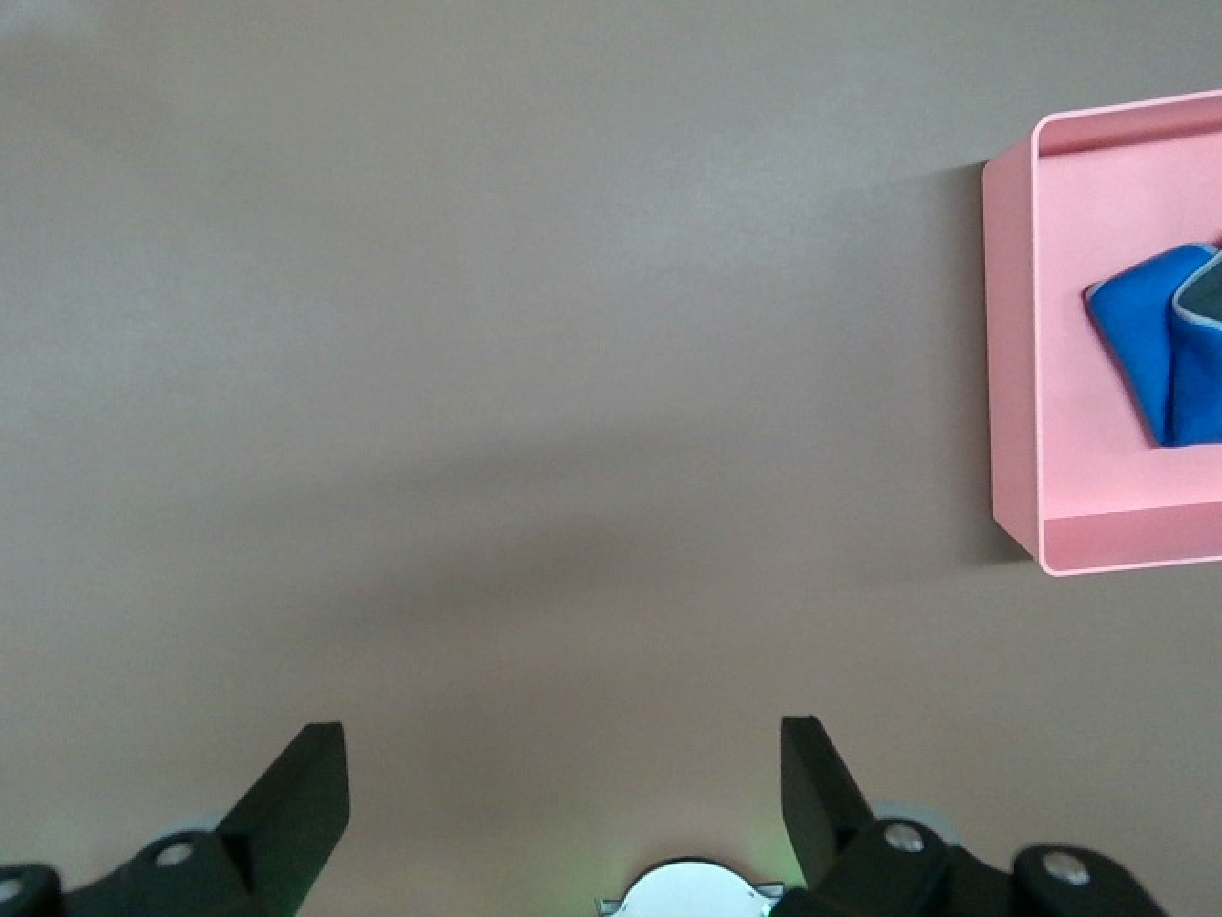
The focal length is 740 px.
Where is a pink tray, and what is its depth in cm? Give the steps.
Pixel: (1104, 190)
Edge pixels: (1102, 109), (1102, 570)
Apparent size = 570 − 109 = 461 px
Actual size ≈ 32.3 cm
Distance from the camera = focal length × actual size / apparent size = 740 × 32.3 / 461 = 51.8 cm
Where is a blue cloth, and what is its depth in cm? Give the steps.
Pixel: (1156, 314)
Edge pixels: (1154, 258), (1154, 438)
Apparent size = 438 − 258 = 180 px
Actual size ≈ 14.3 cm
Distance from the camera = focal length × actual size / apparent size = 740 × 14.3 / 180 = 58.8 cm
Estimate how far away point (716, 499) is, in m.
0.646
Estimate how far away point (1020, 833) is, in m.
0.694
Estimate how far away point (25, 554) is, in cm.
70.1
